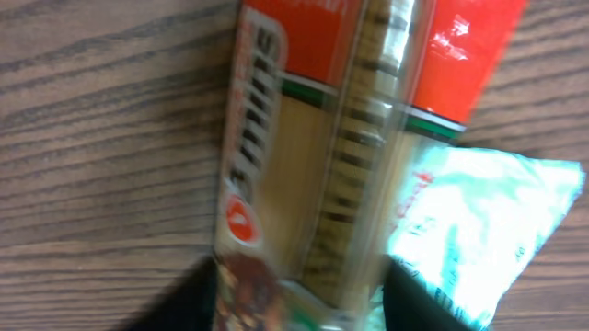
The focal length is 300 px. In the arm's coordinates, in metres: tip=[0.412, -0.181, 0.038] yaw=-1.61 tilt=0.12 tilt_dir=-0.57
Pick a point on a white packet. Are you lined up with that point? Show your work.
White packet: pixel (488, 198)
Where the gripper would land: (287, 208)
Offset right in the picture: about 0.086 m
Offset up in the picture: about 0.008 m
Picture right, in the arm's axes = (cos(yaw), sin(yaw)) = (cos(-1.61), sin(-1.61)) = (-0.039, -0.999)
Picture up, in the arm's axes = (-sin(yaw), cos(yaw)) = (0.999, -0.039)
Move = offset right * picture right + offset up * picture up = 0.086 * (-0.039, -0.999) + 0.008 * (0.999, -0.039) = (0.005, -0.086) m
New position = tip + move = (0.412, -0.181) + (0.005, -0.086) = (0.417, -0.267) m
Length of the move = sqrt(0.005^2 + (-0.086)^2) = 0.086 m
Lined up (within 0.02 m)? 0.086 >= 0.02, so no
